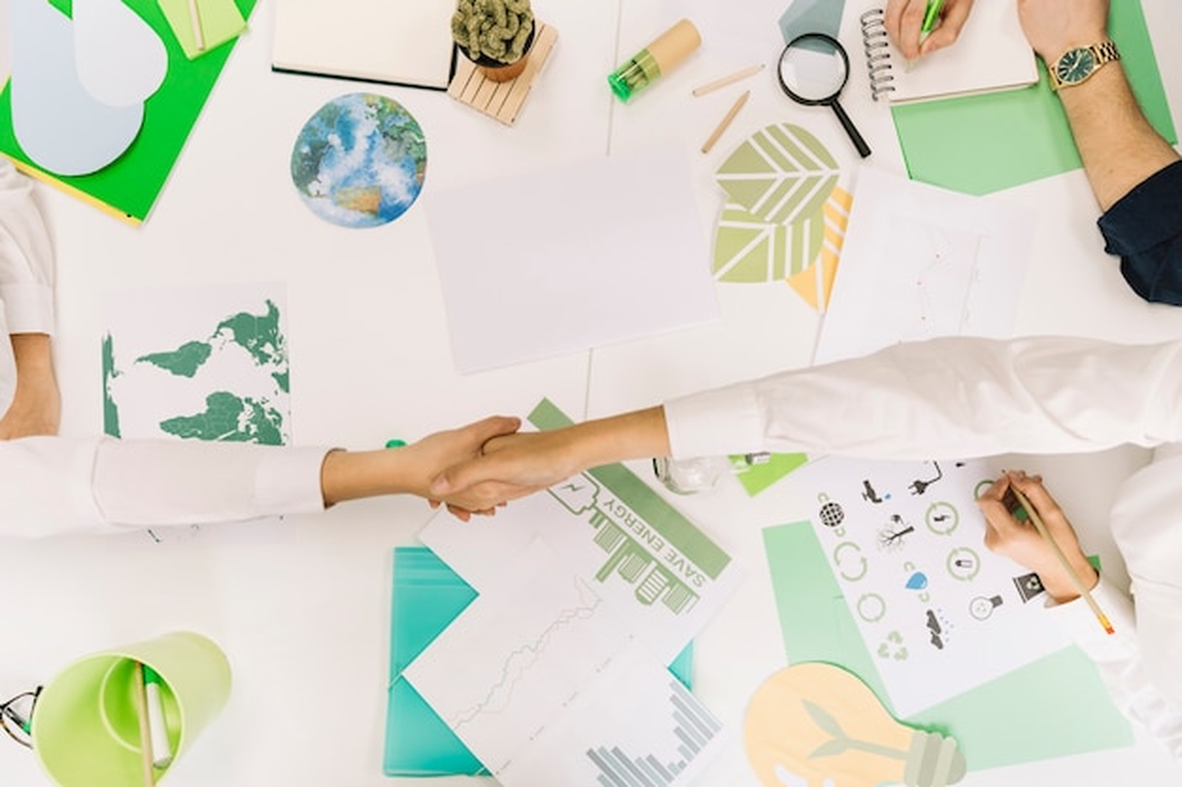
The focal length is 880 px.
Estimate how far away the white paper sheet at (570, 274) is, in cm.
109.5
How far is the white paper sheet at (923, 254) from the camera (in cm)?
110.3
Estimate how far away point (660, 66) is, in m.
1.098
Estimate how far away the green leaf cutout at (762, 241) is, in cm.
110.4
